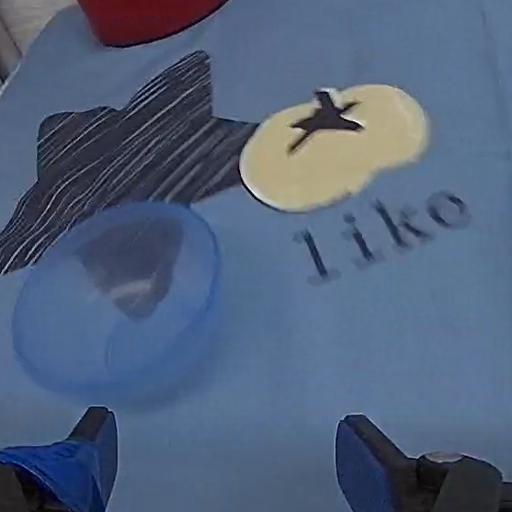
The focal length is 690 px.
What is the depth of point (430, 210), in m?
0.320
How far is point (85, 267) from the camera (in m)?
0.333
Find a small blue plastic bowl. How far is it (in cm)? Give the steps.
Pixel: (119, 307)
Edges: (115, 207), (115, 400)
Apparent size = 400 - 207 = 193 px
Actual size ≈ 9.4 cm
Depth = focal length * actual size / apparent size = 690 * 9.4 / 193 = 33.6 cm
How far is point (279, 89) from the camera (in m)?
0.427
